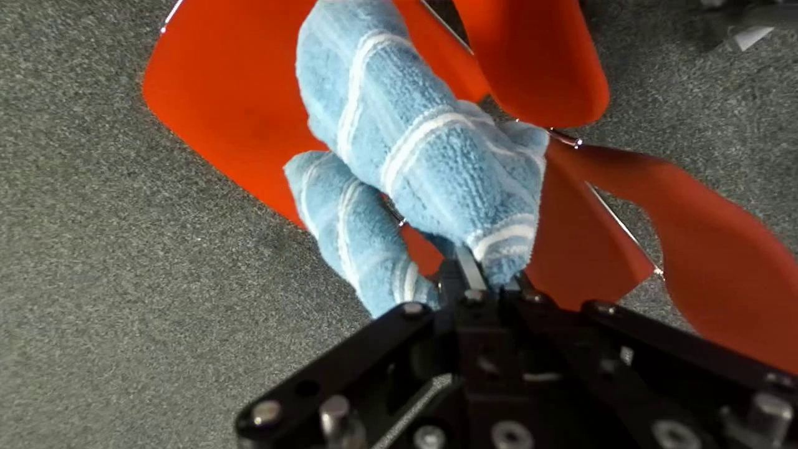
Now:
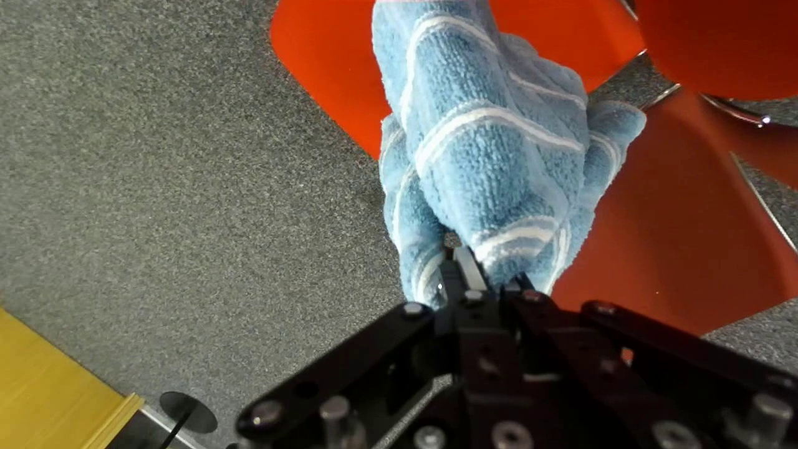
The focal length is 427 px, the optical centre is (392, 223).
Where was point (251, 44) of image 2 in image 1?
[128, 100]
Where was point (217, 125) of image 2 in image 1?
[96, 186]
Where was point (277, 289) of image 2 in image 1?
[183, 354]
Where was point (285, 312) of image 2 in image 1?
[195, 377]
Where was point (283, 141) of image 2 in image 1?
[174, 195]
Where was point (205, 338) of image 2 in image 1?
[103, 425]
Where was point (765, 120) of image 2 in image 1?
[579, 142]
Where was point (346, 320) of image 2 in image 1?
[264, 374]
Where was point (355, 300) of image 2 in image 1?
[271, 351]
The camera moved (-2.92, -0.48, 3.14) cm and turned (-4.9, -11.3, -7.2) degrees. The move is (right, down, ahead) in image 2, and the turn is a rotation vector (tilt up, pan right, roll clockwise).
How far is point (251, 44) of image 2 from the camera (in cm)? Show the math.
Same point in image 1: (128, 100)
Lens distortion: small
Corrected for the turn = (128, 100) rotated by (4.9, 11.3, 7.2) degrees = (245, 47)
Disparity in x = 245 − 251 = -6 px, too small to triangulate
Depth ≈ 117.0 cm
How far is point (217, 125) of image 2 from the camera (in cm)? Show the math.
Same point in image 1: (96, 186)
Lens distortion: small
Corrected for the turn = (96, 186) rotated by (4.9, 11.3, 7.2) degrees = (212, 126)
Disparity in x = 212 − 217 = -5 px, too small to triangulate
Depth ≈ 133.0 cm
